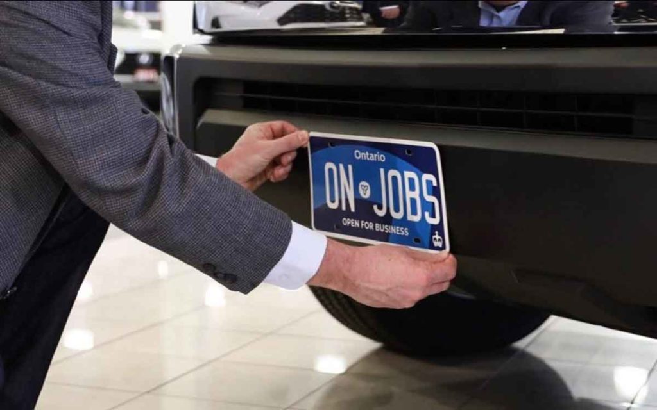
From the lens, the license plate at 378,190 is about 7.6 feet away.
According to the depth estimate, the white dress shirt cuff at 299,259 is 7.1 feet from the camera.
